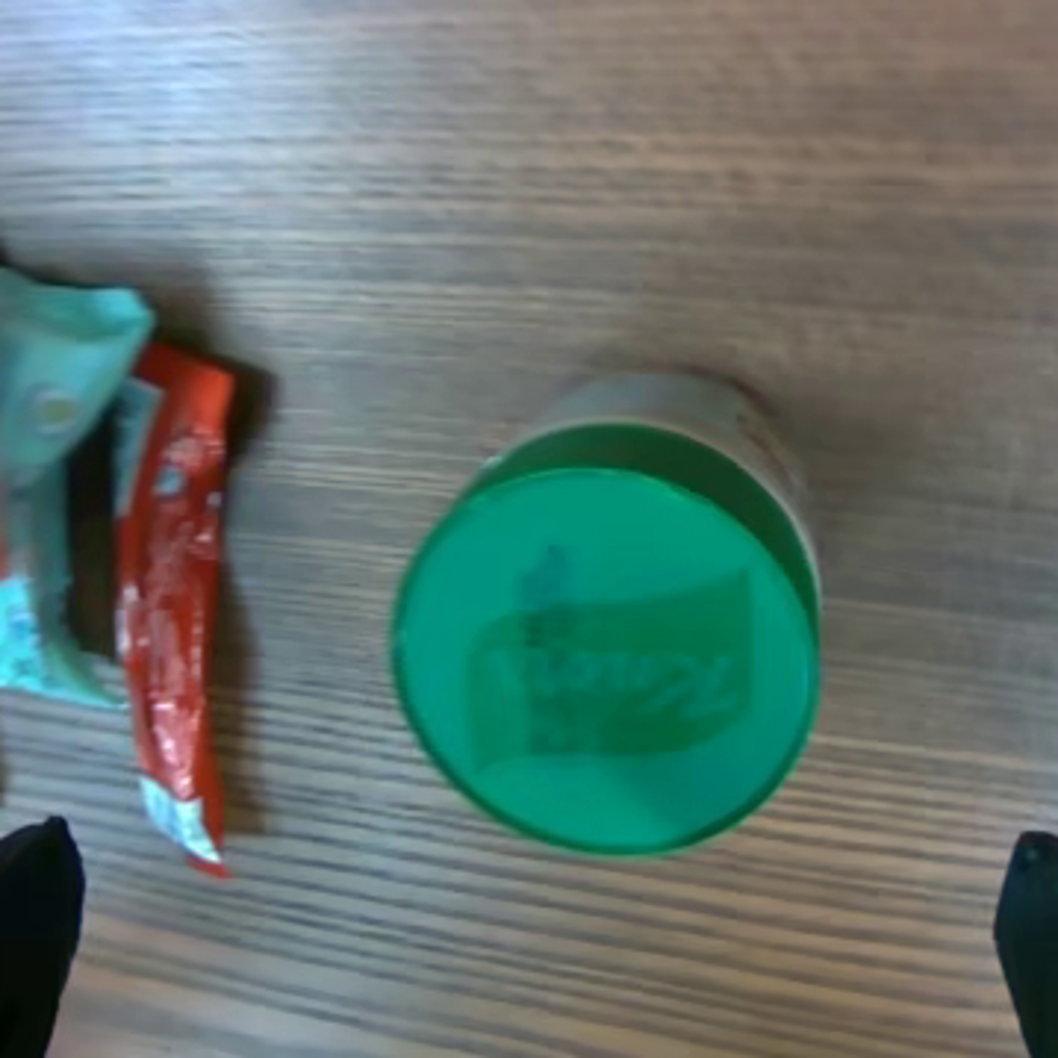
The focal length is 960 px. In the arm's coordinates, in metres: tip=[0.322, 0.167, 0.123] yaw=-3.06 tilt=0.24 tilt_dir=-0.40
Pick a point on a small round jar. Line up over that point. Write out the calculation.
Small round jar: pixel (608, 652)
Where the gripper would land: (613, 652)
Offset right in the picture ≈ -0.001 m
Offset up in the picture ≈ 0.000 m
Picture right, in the arm's axes = (cos(yaw), sin(yaw)) = (cos(-3.06), sin(-3.06)) = (-0.997, -0.082)
Picture up, in the arm's axes = (-sin(yaw), cos(yaw)) = (0.082, -0.997)
Move = offset right × picture right + offset up × picture up = -0.001 × (-0.997, -0.082) + 0.000 × (0.082, -0.997) = (0.001, 0.000) m
Target = tip + move = (0.322, 0.167) + (0.001, 0.000) = (0.323, 0.167) m
Length of the move = √(0.001² + 0.000²) = 0.001 m
Already lined up (within 0.02 m)? 0.001 < 0.02, so yes
